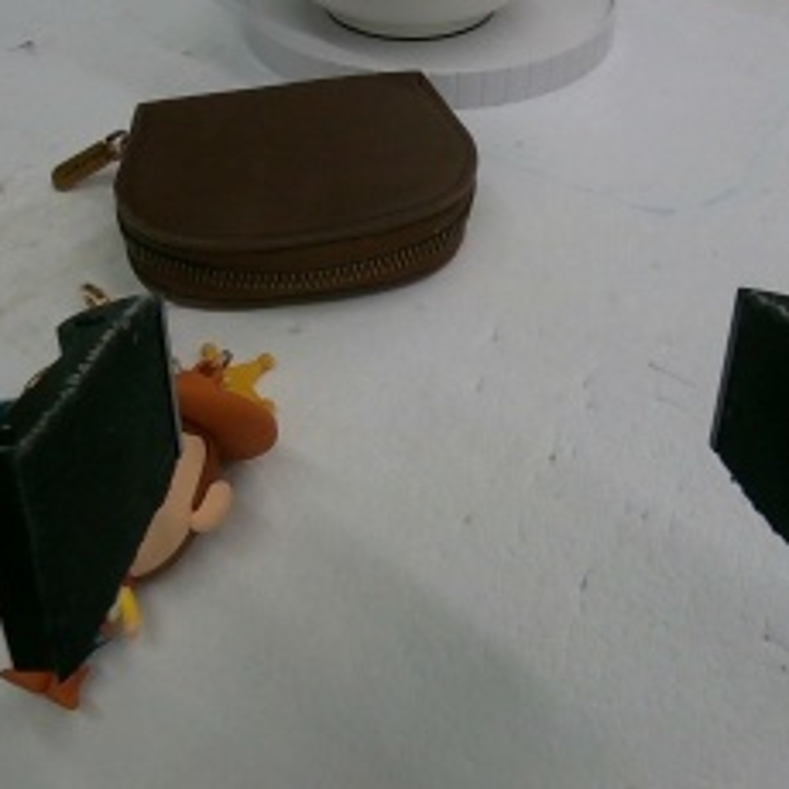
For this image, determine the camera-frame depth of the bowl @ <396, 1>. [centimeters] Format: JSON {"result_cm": 27.4}
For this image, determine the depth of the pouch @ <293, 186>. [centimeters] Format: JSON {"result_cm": 20.8}
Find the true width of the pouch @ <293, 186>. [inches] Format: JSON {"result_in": 4.0}
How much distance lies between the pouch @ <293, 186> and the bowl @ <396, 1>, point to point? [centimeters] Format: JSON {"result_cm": 11.2}
